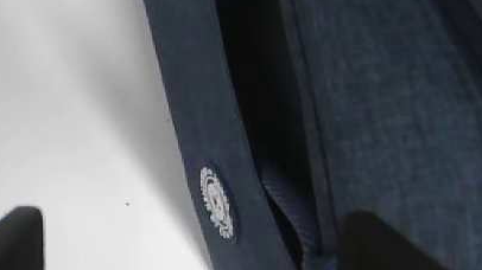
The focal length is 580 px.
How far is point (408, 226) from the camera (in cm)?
12.6
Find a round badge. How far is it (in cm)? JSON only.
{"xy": [219, 203], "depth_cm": 21.7}
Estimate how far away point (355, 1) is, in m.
0.131
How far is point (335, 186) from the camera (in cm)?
12.6
